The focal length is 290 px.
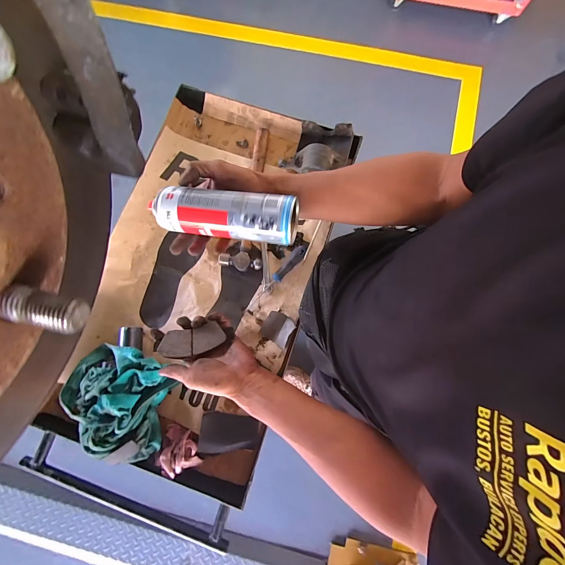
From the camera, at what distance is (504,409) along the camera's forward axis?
188mm

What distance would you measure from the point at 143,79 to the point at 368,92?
1434mm

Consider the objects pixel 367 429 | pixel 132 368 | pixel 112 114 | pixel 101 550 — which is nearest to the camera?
pixel 112 114

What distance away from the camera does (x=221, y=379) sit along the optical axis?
40.6cm

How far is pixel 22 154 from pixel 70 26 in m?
0.039

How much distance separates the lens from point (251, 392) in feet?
1.317

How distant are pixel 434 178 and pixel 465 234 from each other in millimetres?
164

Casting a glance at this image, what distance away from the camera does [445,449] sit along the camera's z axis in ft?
0.758

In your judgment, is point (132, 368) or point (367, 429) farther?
point (132, 368)

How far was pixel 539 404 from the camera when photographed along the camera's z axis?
16.9 centimetres

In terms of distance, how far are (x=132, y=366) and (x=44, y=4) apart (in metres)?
0.541

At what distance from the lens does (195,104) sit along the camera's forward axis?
72.8cm

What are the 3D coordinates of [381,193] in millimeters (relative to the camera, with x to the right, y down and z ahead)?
(132, -119, 390)

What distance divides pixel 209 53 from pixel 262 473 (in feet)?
7.548

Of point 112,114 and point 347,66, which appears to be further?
point 347,66

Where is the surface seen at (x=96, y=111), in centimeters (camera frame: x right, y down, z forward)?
(-6.5, -6.0, 9.9)

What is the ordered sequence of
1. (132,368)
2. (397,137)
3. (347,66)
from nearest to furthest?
(132,368) < (347,66) < (397,137)

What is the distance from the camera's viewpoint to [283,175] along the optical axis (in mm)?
428

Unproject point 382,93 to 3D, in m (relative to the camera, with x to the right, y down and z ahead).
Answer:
(0.609, -1.162, 1.777)

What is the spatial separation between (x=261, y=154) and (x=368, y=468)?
2.037 ft

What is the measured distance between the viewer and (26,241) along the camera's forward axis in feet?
0.310

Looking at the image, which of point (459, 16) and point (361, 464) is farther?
point (459, 16)

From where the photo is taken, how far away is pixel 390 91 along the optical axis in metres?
1.761
